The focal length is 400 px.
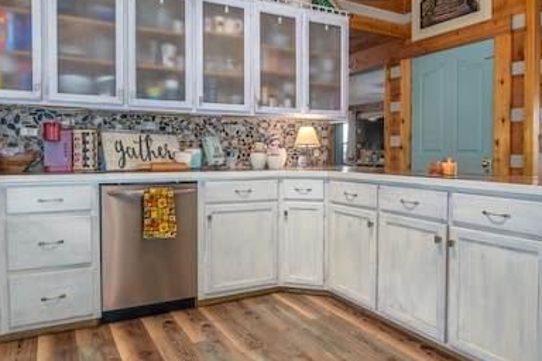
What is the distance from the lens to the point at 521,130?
10.0 ft

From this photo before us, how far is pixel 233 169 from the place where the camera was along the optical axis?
115 inches

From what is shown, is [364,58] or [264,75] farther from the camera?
[364,58]

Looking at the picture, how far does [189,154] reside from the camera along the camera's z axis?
2941 mm

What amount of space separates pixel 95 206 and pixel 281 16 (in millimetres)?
1987

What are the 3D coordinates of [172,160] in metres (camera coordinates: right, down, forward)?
(-0.74, -0.16, 2.99)

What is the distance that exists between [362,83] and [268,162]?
15.0ft

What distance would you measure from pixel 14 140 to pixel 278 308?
2.05m

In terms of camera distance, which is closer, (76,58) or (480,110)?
(76,58)

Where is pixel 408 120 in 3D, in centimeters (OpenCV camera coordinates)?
(135, -61, 396)

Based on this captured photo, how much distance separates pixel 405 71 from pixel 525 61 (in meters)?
1.14

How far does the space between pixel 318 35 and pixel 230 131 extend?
1.10m

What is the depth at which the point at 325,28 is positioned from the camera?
3.31m

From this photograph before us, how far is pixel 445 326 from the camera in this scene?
2165 millimetres

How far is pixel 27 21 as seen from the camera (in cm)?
226

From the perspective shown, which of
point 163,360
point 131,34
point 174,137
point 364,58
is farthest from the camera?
point 364,58

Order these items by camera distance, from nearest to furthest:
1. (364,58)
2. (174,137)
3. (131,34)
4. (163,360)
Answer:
1. (163,360)
2. (131,34)
3. (174,137)
4. (364,58)

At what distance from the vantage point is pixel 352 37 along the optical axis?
4.07m

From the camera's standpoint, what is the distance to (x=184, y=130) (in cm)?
311

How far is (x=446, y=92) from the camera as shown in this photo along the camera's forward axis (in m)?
3.58

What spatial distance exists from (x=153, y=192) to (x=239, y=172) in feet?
1.99

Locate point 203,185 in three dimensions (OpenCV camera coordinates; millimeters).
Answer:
(-445, 21, 2634)

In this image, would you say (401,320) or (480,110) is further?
(480,110)
